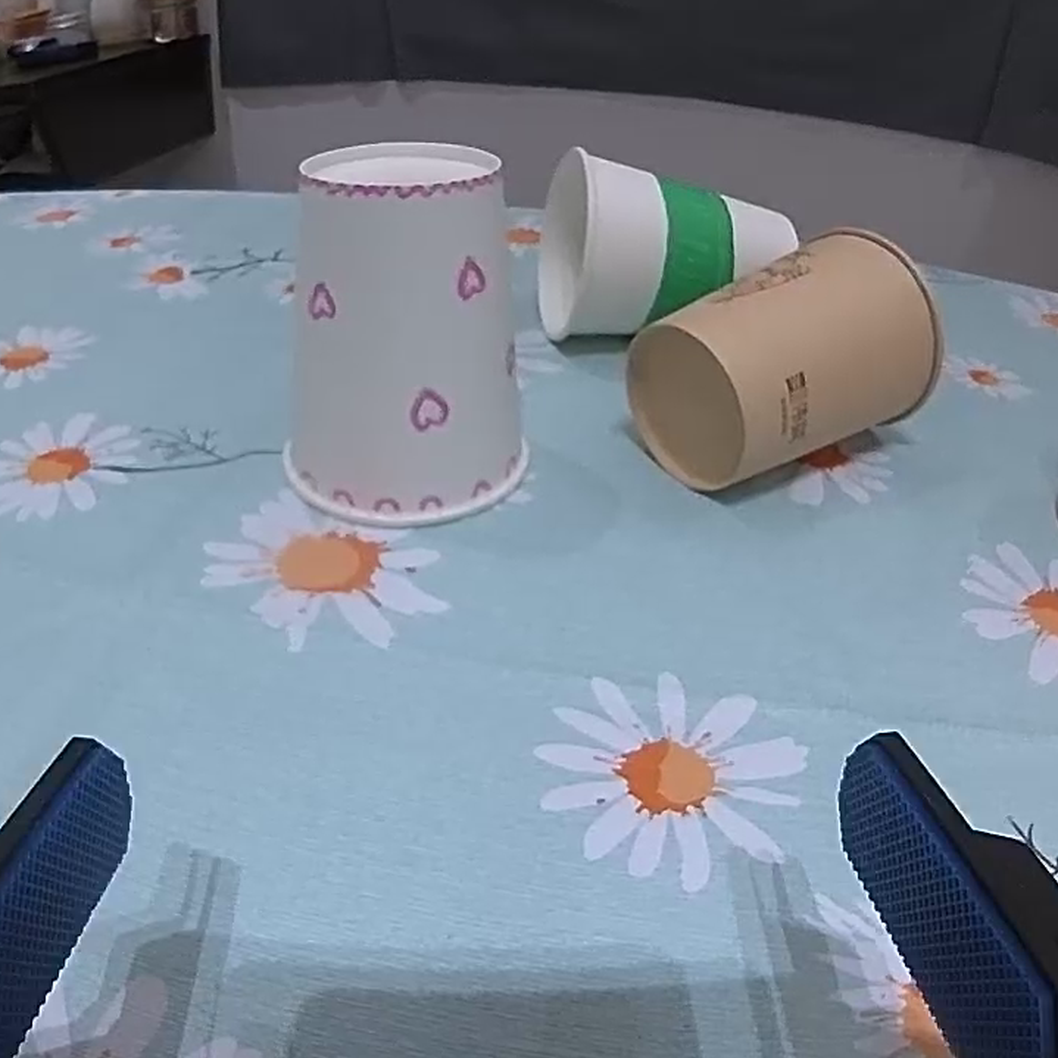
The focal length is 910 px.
Compared with panning right, does panning the camera left carry less or more chance of the brown paper cup blocking the middle of the view?
Less
For the longest reach from an image edge to the brown paper cup, should the arm enter from the left or right edge?
Left
